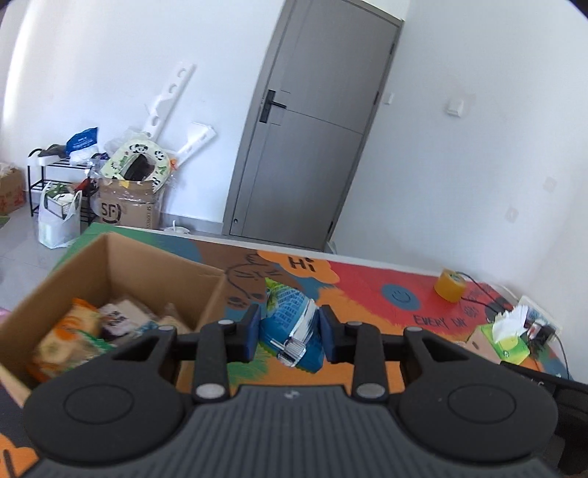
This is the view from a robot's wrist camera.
| which farther the open cardboard box located at (110, 265) or the surface at (415, 260) | The surface at (415, 260) |
| camera range to the grey door located at (312, 129) | 1.76 meters |
| the surface at (411, 185) depth value | 1.33 meters |
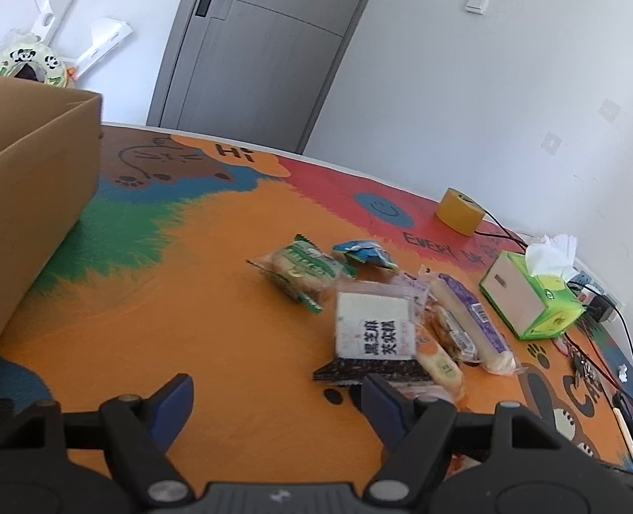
| which farther the surface at (211, 284) or the surface at (168, 89) | The surface at (168, 89) |
| camera range to the surface at (31, 260) | 0.15 meters |
| the surface at (528, 124) depth value | 0.88 meters |
